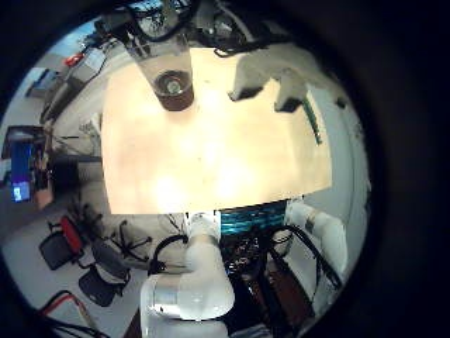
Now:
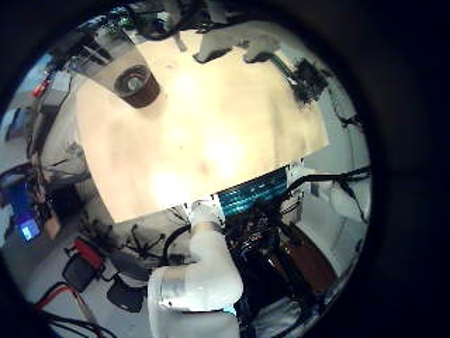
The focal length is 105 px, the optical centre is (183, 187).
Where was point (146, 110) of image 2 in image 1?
[175, 115]
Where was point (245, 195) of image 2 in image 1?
[244, 218]
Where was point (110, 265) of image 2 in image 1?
[89, 253]
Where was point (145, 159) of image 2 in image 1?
[160, 161]
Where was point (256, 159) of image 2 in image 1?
[262, 188]
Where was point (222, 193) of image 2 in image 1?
[224, 212]
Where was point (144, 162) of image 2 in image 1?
[158, 163]
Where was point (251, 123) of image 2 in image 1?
[265, 153]
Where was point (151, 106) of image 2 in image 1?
[180, 112]
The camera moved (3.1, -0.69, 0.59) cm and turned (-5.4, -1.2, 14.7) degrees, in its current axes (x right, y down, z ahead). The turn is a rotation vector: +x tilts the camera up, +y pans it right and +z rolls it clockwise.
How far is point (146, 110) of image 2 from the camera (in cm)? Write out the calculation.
In image 1: (175, 115)
Lens distortion: too large to triangulate
Depth by eye ≈ 28.4 cm
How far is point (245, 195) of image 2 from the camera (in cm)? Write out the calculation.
In image 1: (244, 218)
Lens distortion: too large to triangulate
Depth by eye ≈ 38.6 cm
